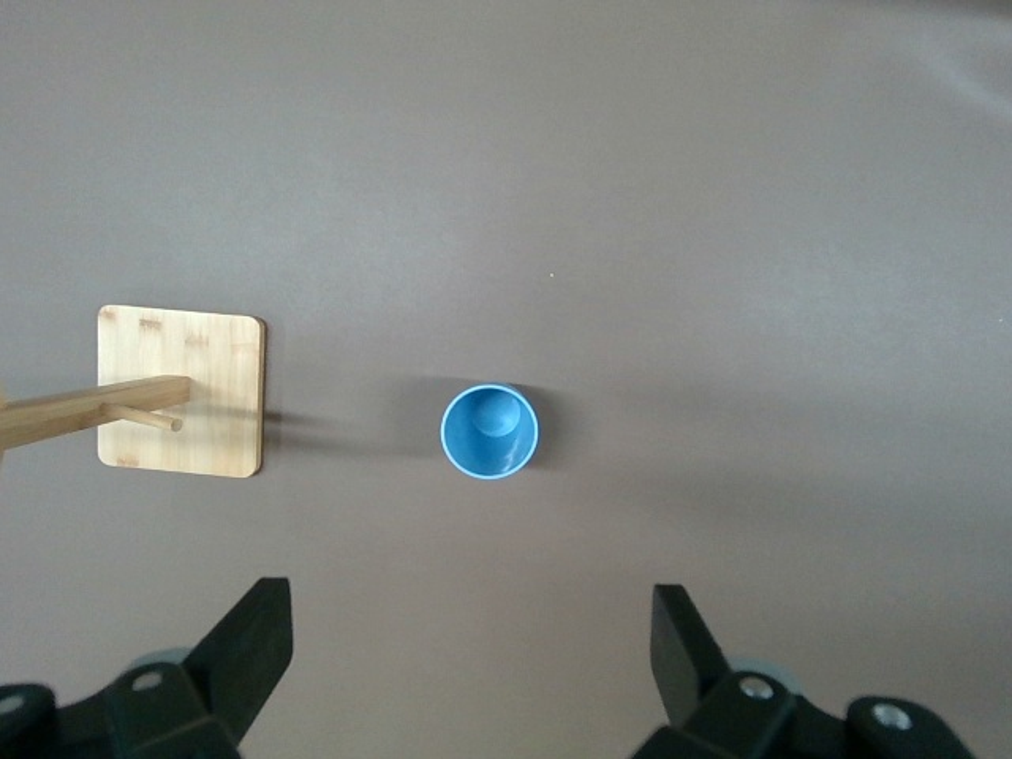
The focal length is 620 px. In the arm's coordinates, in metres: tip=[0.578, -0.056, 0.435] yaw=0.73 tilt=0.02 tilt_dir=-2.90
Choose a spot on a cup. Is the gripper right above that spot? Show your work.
Cup: at (490, 422)
Where the gripper would land: (510, 415)
Error right in the image ≈ -0.019 m
Error up in the image ≈ -0.006 m
Image right, in the arm's axes = (cos(yaw), sin(yaw)) = (cos(0.73), sin(0.73)) = (0.745, 0.667)
Image up, in the arm's axes = (-sin(yaw), cos(yaw)) = (-0.667, 0.745)
Move = error right × image right + error up × image up = -0.019 × (0.745, 0.667) + (-0.006) × (-0.667, 0.745) = (-0.010, -0.017) m
New position = tip + move = (0.578, -0.056) + (-0.010, -0.017) = (0.568, -0.073) m
Distance to move = √((-0.010)² + (-0.017)²) = 0.01972 m
Lined up (within 0.02 m)? 0.01972 < 0.02, so yes
